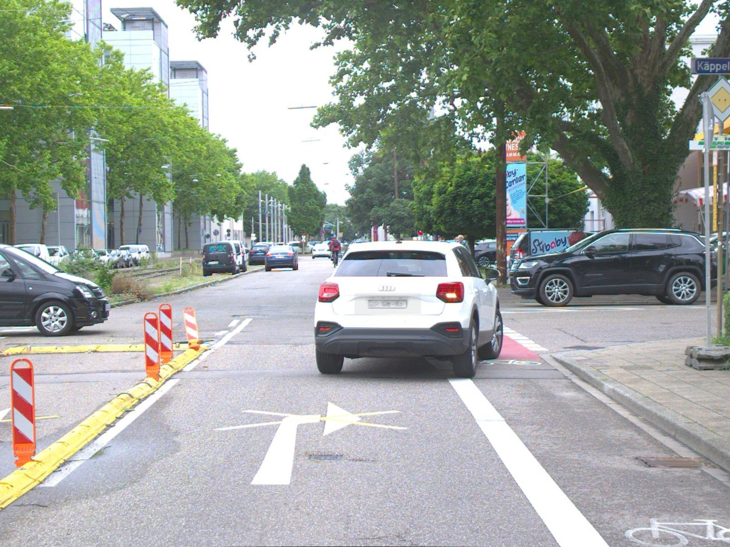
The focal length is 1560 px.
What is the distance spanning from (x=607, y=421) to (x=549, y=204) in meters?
50.0

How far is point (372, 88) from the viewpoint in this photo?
4178cm

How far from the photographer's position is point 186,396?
52.2 ft

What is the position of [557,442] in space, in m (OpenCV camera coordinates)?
(1.53, 1.33, 12.40)

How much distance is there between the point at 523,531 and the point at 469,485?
61.2 inches

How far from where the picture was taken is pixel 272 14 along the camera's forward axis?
36.0 metres

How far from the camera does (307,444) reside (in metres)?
12.2

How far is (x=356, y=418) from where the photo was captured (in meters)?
13.8

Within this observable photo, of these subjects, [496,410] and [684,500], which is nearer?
[684,500]

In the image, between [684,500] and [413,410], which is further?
[413,410]

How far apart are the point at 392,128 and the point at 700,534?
35.2m

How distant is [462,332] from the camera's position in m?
16.5

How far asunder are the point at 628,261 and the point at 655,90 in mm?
7920

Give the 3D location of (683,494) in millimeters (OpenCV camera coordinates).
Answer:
(2009, 1390, 9912)

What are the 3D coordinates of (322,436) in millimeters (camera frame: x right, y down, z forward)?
(-343, 1308, 12602)

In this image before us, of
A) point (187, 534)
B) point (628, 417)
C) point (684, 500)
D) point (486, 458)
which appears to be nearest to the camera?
point (187, 534)

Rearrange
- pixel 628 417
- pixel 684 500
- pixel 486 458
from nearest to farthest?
pixel 684 500 < pixel 486 458 < pixel 628 417

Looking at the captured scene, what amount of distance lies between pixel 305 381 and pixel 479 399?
7.76 feet

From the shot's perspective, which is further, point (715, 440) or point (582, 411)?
point (582, 411)

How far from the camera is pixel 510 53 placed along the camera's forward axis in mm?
32008

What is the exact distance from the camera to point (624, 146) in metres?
39.9

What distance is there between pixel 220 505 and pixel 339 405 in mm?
5565

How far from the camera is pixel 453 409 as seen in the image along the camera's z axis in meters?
14.7
